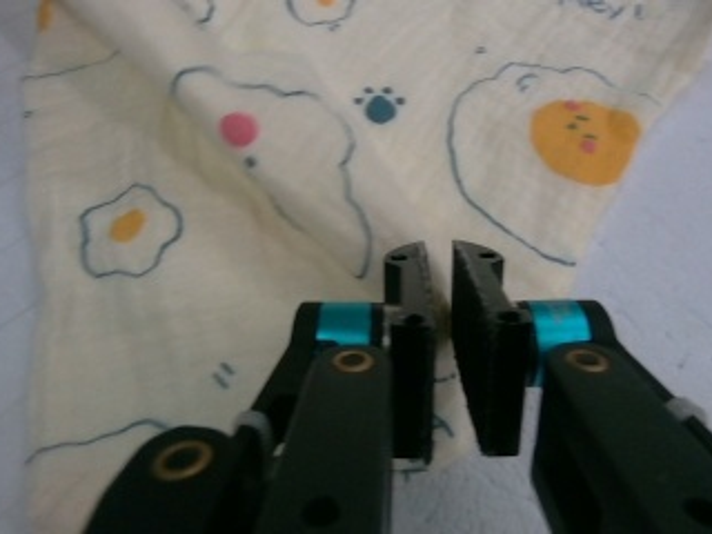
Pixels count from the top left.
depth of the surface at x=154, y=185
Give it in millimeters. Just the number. 143
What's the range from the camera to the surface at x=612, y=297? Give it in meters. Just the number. 0.129
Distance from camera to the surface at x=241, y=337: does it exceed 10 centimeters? Yes
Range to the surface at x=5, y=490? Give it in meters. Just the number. 0.112
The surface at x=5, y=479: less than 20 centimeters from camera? Yes
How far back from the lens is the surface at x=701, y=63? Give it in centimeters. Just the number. 16.4
